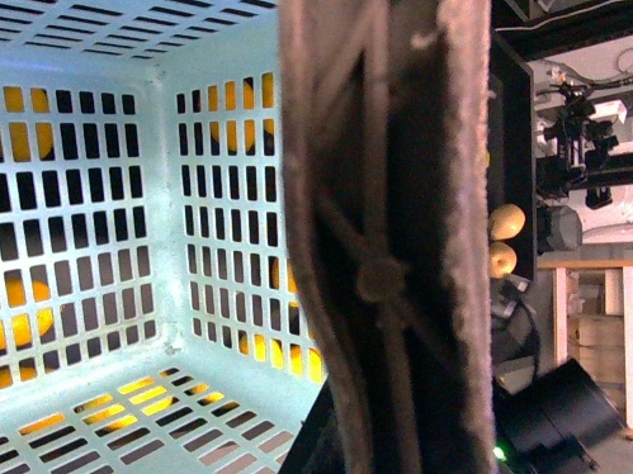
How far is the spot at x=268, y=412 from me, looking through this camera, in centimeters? Depth: 30.8 cm.
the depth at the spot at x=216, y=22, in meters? Looks like 0.257 m.
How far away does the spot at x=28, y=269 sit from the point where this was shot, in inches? Roughly 11.7 in from the viewpoint.
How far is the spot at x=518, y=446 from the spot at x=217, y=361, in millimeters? Around 214 mm, point to point.
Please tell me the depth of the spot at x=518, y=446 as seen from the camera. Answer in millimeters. I'd estimate 331 mm.
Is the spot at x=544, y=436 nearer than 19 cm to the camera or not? no
